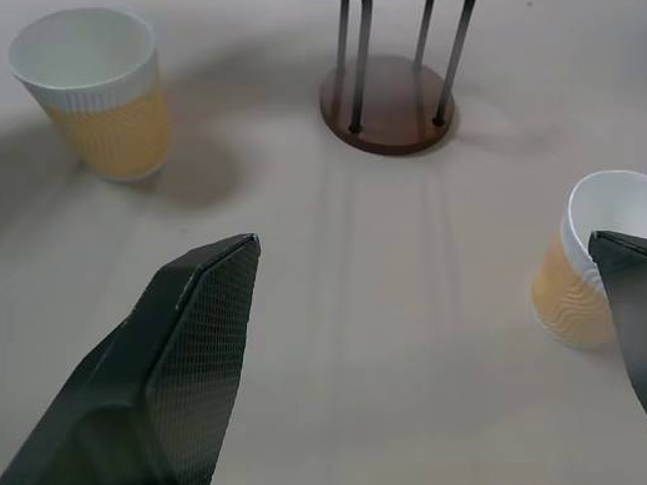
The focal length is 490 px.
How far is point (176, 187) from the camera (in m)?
0.31
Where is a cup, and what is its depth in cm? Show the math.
Pixel: (115, 87)
Opposite edges: (58, 125), (155, 46)
Size in pixels = √((155 - 58)² + (125 - 46)²) = 125 px
Real size ≈ 6.9 cm
Depth = focal length · real size / size in pixels = 490 · 6.9 / 125 = 27.0 cm
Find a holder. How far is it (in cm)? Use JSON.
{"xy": [400, 125], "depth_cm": 36.0}
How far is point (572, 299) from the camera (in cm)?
25.0
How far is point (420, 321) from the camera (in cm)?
27.8
